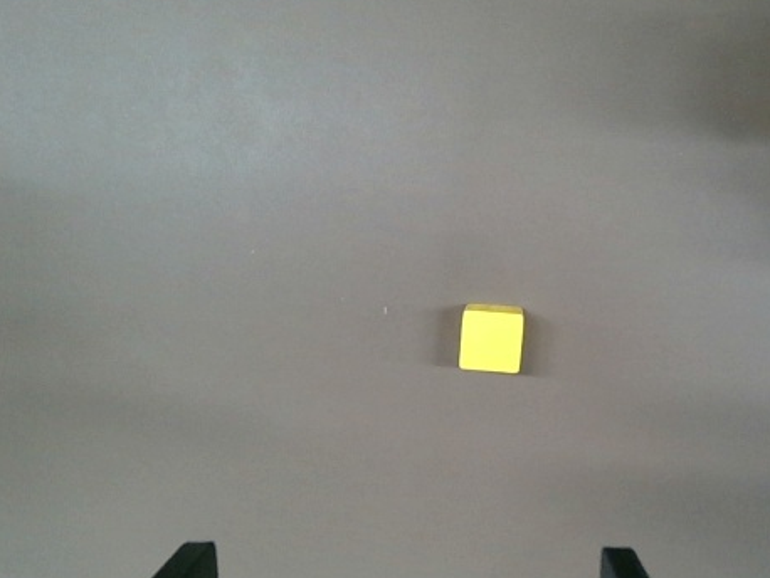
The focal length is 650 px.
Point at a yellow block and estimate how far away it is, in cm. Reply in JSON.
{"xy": [493, 328], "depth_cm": 53.5}
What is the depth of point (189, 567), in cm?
13.8
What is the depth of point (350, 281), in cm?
58.3
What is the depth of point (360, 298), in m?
0.585
